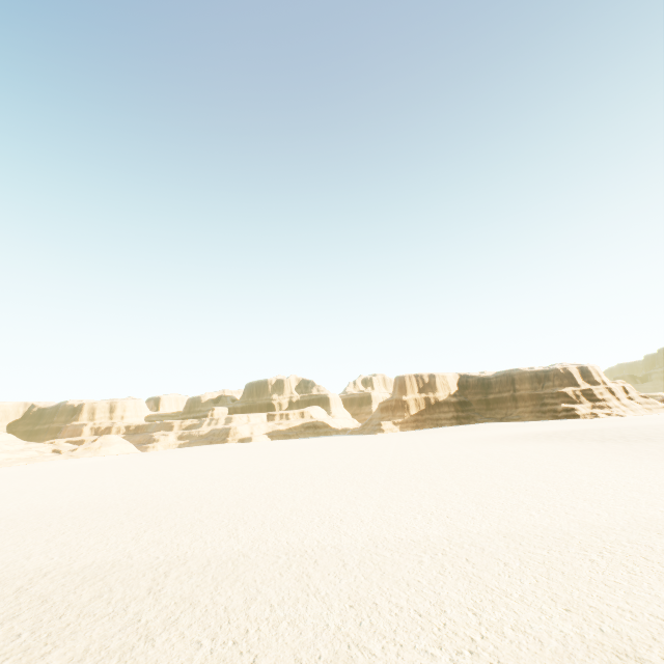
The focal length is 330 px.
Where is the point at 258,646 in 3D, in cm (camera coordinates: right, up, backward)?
(-117, -504, -531)

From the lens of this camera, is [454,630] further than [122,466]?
No

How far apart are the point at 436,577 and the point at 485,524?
4.06 meters

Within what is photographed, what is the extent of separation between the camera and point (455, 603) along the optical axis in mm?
6094

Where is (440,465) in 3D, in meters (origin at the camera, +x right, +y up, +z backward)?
(7.65, -9.41, -23.44)

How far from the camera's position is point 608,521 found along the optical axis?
9.68 meters

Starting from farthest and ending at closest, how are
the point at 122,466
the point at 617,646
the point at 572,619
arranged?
1. the point at 122,466
2. the point at 572,619
3. the point at 617,646

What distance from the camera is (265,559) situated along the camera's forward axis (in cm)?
888

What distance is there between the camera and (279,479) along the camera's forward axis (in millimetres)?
22703

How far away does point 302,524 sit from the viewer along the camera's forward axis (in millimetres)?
11828

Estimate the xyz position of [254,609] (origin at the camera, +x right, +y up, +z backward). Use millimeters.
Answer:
(-1498, -5378, -6434)

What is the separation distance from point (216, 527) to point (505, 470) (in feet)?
52.6

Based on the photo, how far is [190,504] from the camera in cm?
1681

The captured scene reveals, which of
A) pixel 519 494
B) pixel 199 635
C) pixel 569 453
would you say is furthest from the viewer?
pixel 569 453

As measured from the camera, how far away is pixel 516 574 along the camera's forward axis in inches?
275

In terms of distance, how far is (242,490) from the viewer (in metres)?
19.8

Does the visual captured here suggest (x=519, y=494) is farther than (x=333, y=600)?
Yes

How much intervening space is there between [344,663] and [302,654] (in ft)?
2.31

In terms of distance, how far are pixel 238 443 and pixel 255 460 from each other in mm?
43957

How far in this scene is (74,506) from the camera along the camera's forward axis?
18812 millimetres

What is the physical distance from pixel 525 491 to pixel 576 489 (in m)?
1.94

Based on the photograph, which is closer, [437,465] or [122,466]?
[437,465]

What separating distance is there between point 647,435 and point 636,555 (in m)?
34.9
